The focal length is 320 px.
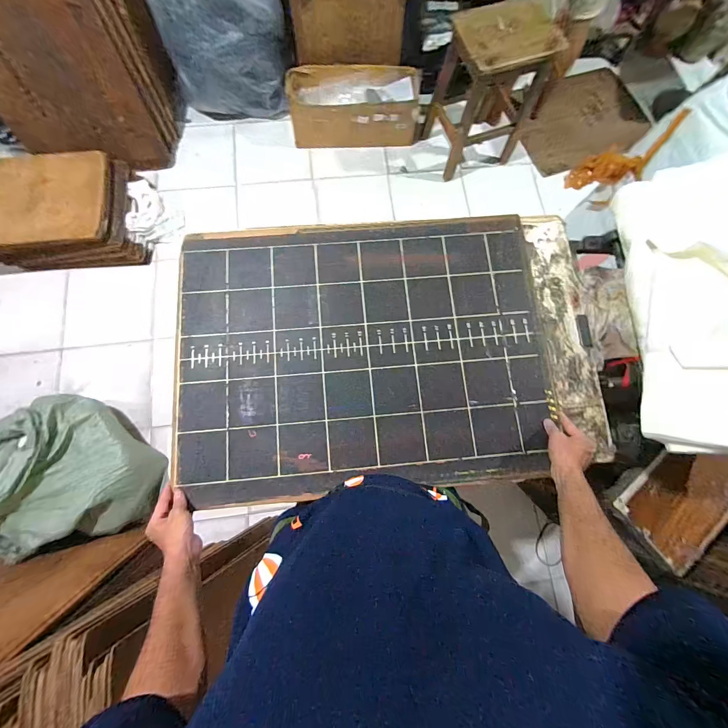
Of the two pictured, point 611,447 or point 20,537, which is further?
point 20,537

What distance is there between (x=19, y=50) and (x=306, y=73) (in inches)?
44.40

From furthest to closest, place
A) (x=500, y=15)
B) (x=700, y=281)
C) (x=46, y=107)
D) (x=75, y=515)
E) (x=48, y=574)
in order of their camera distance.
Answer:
1. (x=46, y=107)
2. (x=500, y=15)
3. (x=75, y=515)
4. (x=48, y=574)
5. (x=700, y=281)

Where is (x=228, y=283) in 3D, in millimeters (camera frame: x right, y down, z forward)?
(-304, -181, 712)

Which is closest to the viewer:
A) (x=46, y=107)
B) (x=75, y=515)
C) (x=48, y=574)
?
(x=48, y=574)

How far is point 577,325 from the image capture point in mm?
750

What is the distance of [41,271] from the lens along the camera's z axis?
1539mm

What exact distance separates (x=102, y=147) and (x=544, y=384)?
216.4cm

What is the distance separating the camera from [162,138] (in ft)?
5.248

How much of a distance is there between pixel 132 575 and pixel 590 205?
6.599 feet

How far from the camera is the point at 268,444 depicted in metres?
0.642

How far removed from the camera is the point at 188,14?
1.320 meters

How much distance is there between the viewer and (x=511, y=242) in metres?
0.753

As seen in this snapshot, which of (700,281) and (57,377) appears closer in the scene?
(700,281)

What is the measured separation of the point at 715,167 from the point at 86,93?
221.1 cm

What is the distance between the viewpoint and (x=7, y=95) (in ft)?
4.531

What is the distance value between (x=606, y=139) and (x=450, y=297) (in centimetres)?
177.1

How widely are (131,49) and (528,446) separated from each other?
2.101m

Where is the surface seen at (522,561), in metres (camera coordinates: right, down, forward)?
(0.643, 0.803, 1.300)

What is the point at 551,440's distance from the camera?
61.3 cm

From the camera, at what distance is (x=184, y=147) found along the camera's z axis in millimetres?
1692

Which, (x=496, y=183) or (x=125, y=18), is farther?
(x=496, y=183)

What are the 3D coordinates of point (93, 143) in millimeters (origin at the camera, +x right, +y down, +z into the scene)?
(-1302, -1064, 1530)
